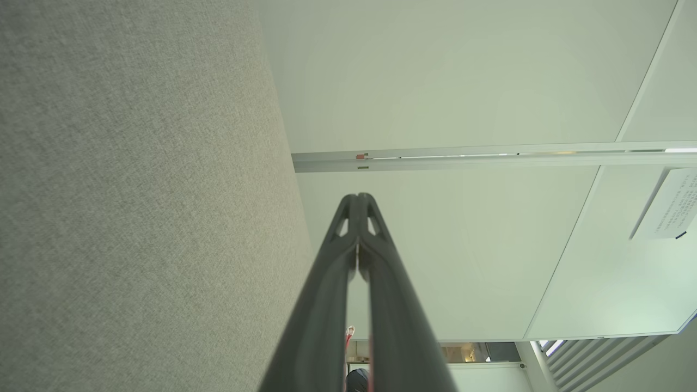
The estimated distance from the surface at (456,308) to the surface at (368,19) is one thousand one hundred forty-six millimetres.
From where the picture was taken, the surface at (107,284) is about one hundred forty-seven millimetres away.
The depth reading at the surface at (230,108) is two hundred seventy millimetres.
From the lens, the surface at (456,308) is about one thousand one hundred forty-three millimetres away.
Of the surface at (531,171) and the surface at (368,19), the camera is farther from the surface at (531,171).
